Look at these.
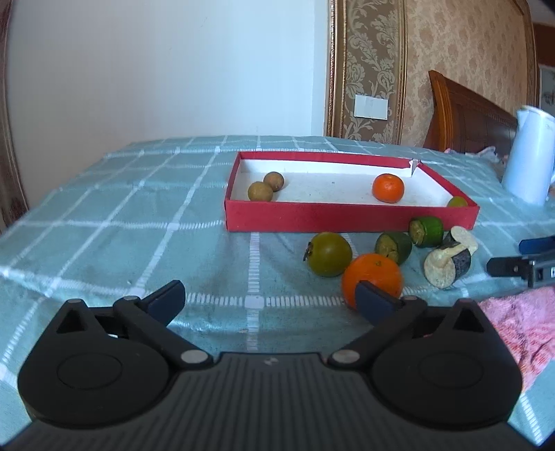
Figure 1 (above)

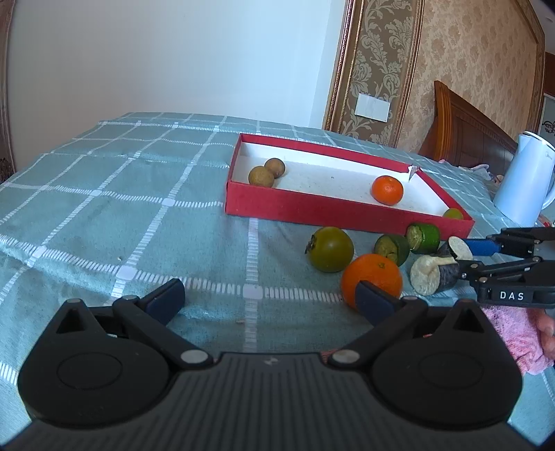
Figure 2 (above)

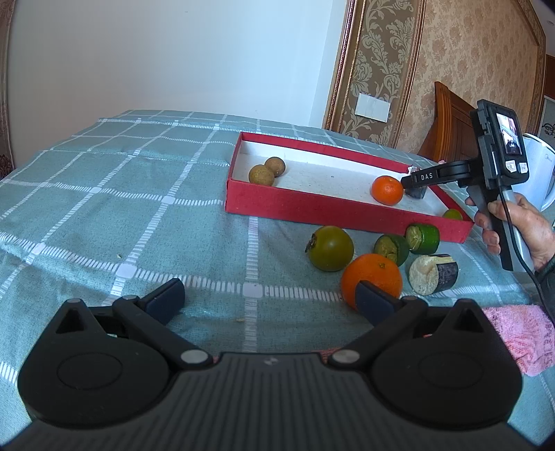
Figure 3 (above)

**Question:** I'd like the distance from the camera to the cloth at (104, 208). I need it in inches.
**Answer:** ~8.4 in

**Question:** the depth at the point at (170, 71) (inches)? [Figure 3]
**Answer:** ~28.1 in

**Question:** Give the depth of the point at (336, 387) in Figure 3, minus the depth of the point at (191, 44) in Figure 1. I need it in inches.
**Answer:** -25.7 in

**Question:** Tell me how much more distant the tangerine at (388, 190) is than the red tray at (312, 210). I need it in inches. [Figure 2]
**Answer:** ~2.9 in

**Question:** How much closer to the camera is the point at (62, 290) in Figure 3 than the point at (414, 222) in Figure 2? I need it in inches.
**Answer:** 4.7 in

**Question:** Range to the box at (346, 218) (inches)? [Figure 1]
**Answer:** ~9.8 in

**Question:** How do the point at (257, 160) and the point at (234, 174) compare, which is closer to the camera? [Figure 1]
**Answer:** the point at (234, 174)

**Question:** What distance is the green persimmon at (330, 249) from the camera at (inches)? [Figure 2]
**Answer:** ~7.3 in

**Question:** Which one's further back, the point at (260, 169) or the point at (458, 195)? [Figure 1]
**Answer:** the point at (260, 169)

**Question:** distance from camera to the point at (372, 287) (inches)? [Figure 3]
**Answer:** ~4.8 in

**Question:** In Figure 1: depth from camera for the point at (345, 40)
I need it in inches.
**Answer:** ~29.6 in

